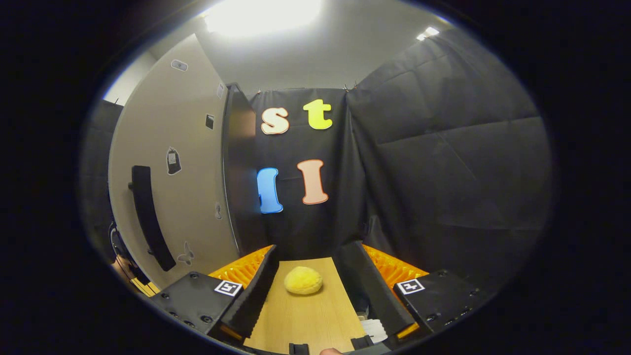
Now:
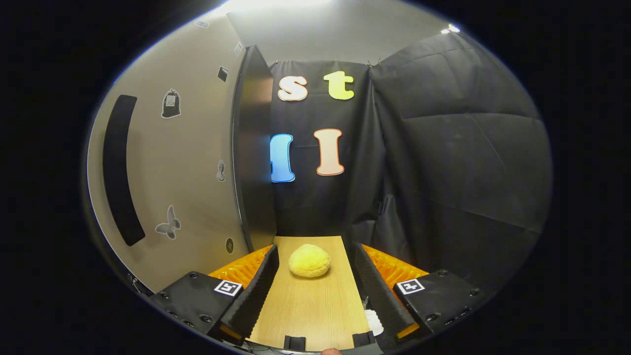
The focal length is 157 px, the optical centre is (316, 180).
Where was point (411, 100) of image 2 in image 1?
[385, 125]
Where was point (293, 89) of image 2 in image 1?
[275, 122]
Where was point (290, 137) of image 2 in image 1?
[275, 170]
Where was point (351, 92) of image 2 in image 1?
[329, 121]
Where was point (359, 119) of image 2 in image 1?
[338, 147]
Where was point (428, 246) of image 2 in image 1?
[414, 259]
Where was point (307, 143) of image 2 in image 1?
[292, 175]
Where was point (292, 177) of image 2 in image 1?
[280, 208]
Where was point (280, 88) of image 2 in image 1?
[263, 121]
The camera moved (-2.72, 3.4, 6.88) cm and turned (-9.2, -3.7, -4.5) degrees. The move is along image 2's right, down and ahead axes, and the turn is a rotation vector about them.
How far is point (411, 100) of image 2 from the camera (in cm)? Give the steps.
Same point in image 1: (385, 125)
Lens distortion: too large to triangulate
Depth ≈ 51.9 cm
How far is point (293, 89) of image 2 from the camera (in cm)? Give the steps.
Same point in image 1: (275, 122)
Lens distortion: too large to triangulate
Depth ≈ 78.4 cm
